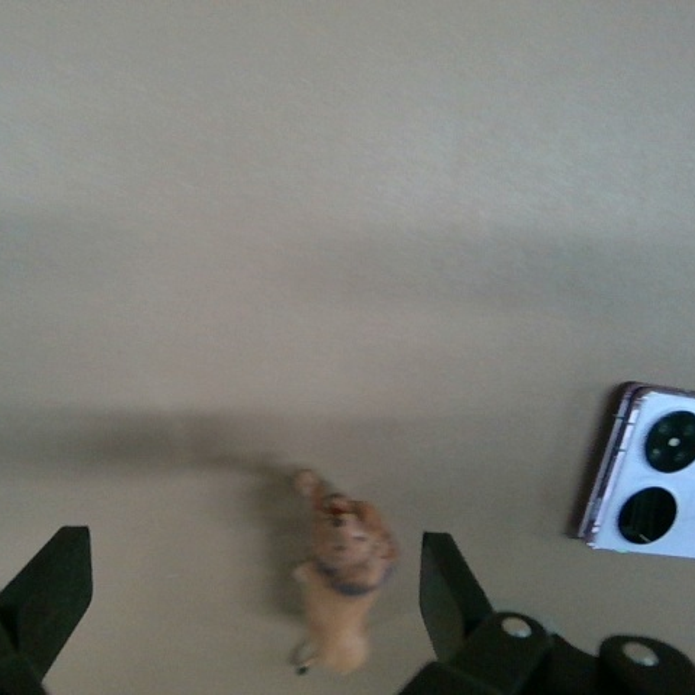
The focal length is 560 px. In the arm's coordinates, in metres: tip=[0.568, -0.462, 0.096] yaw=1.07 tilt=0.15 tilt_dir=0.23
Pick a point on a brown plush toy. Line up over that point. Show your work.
Brown plush toy: pixel (354, 553)
Where the gripper would land: (249, 447)
Error right in the picture ≈ 0.035 m
Error up in the picture ≈ -0.015 m
Picture right, in the arm's axes = (cos(yaw), sin(yaw)) = (cos(1.07), sin(1.07)) = (0.480, 0.877)
Picture up, in the arm's axes = (-sin(yaw), cos(yaw)) = (-0.877, 0.480)
Move = error right × picture right + error up × picture up = 0.035 × (0.480, 0.877) + (-0.015) × (-0.877, 0.480) = (0.030, 0.023) m
New position = tip + move = (0.568, -0.462) + (0.030, 0.023) = (0.598, -0.439) m
Length of the move = √(0.030² + 0.023²) = 0.038 m
Lined up to begin with (within 0.02 m)? 0.038 ≥ 0.02, so no
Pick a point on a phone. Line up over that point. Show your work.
Phone: pixel (672, 481)
Where the gripper would land: (249, 447)
Error right in the picture ≈ 0.205 m
Error up in the picture ≈ -0.026 m
Picture right, in the arm's axes = (cos(yaw), sin(yaw)) = (cos(1.07), sin(1.07)) = (0.480, 0.877)
Picture up, in the arm's axes = (-sin(yaw), cos(yaw)) = (-0.877, 0.480)
Move = error right × picture right + error up × picture up = 0.205 × (0.480, 0.877) + (-0.026) × (-0.877, 0.480) = (0.121, 0.167) m
New position = tip + move = (0.568, -0.462) + (0.121, 0.167) = (0.689, -0.295) m
Length of the move = √(0.121² + 0.167²) = 0.206 m
Lined up to begin with (within 0.02 m)? 0.206 ≥ 0.02, so no
